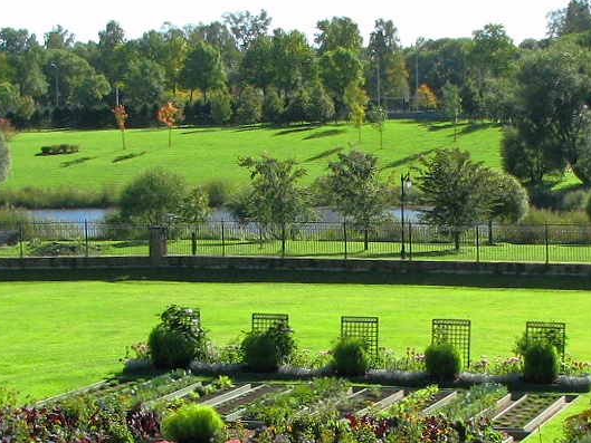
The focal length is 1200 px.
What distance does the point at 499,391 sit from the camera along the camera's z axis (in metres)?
18.9

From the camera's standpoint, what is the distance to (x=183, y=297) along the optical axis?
112 ft

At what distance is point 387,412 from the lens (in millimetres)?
17488

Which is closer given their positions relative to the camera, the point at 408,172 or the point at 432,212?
the point at 432,212

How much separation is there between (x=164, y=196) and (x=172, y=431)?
3347cm

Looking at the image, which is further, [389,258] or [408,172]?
[408,172]

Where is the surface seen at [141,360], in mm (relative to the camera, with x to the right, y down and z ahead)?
(-2896, 2632, 22487)

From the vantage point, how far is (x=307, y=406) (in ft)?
58.3

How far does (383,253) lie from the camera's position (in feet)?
138

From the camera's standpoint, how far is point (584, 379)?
2023 cm

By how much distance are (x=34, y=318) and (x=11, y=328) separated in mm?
1830

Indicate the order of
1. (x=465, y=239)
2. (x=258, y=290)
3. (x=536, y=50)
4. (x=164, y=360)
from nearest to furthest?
(x=164, y=360), (x=258, y=290), (x=465, y=239), (x=536, y=50)

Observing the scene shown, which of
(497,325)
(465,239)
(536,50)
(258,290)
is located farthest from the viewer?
(536,50)

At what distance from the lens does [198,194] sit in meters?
49.1

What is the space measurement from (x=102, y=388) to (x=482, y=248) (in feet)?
80.7

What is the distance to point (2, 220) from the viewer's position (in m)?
54.2

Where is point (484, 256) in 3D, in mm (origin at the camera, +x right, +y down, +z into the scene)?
(6174, 1146, 40589)

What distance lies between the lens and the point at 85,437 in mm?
15556

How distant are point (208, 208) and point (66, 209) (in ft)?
71.6

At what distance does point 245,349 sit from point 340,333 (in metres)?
5.06

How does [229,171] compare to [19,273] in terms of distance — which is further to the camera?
[229,171]

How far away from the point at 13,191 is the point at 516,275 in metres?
44.2

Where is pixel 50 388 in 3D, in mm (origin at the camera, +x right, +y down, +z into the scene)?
(-4170, 2869, 20258)
